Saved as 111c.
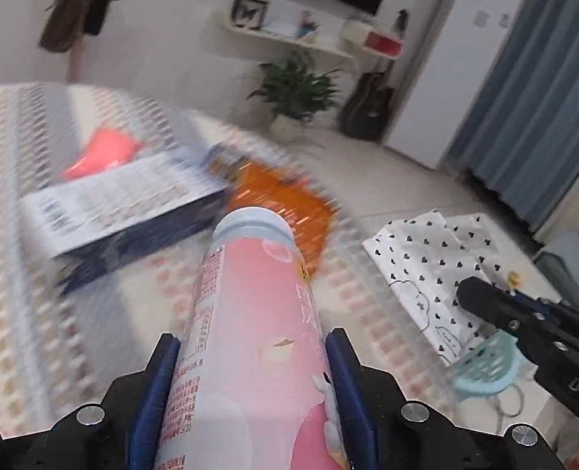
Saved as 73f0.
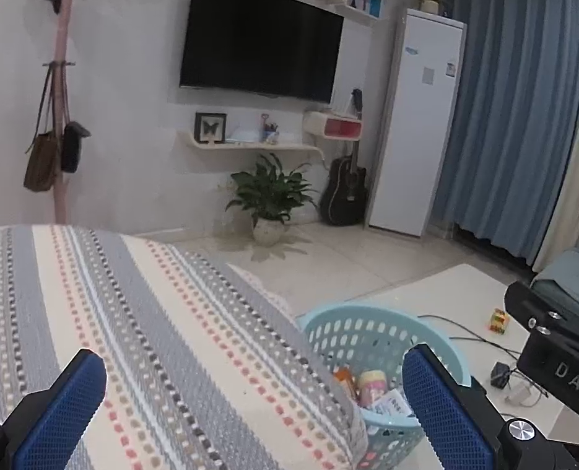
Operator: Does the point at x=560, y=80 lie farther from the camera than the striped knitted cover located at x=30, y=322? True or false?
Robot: True
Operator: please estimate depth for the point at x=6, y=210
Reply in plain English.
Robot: Somewhere near 1.48 meters.
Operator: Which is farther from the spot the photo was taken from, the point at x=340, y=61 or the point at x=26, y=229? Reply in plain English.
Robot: The point at x=340, y=61 is more distant.
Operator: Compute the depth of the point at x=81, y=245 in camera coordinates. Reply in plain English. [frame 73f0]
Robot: 0.44 meters, roughly.
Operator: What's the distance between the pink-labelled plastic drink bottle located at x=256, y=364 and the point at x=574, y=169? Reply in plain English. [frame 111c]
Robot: roughly 2.87 meters
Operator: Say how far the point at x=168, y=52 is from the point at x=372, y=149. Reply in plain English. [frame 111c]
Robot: Roughly 1.57 meters.
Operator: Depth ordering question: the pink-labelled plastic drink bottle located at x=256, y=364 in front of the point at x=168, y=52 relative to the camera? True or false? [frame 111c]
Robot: True
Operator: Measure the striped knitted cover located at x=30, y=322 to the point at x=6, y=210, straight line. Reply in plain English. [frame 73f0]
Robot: Close to 1.63 meters.
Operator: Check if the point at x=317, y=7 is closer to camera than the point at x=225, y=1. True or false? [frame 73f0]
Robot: False
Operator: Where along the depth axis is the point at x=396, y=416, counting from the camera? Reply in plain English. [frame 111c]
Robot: Maybe 0.07 meters.
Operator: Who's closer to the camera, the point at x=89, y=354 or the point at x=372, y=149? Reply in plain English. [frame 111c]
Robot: I'd say the point at x=89, y=354.
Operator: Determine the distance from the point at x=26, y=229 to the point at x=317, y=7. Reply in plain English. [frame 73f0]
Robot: Looks like 2.29 meters.
